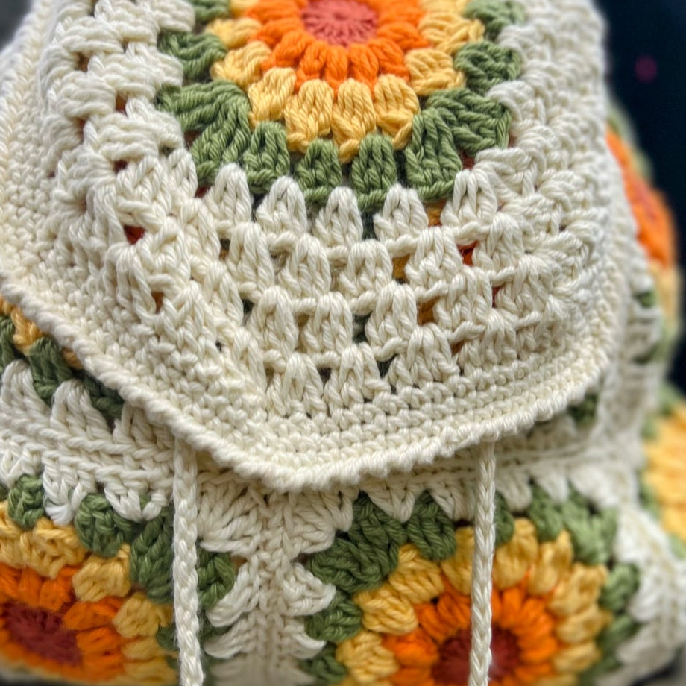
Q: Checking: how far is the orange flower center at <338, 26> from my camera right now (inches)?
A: Roughly 32.3 inches.
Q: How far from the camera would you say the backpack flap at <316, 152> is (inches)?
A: Roughly 31.2 inches.
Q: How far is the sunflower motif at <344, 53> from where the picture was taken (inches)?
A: Roughly 32.0 inches.
